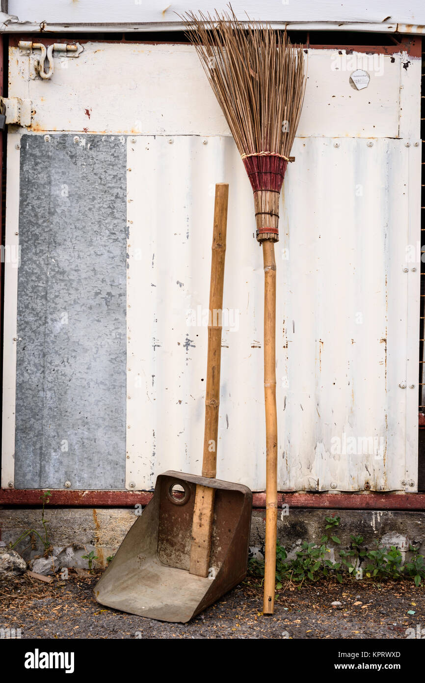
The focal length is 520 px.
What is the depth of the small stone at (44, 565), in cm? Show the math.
Edge pixels: (29, 567), (59, 564)
True size ≈ 17.2 cm
Size in the image = sqrt((59 - 29)^2 + (567 - 564)^2) = 30 px
Depth = focal length * true size / size in the image = 520 * 17.2 / 30 = 298.1 cm
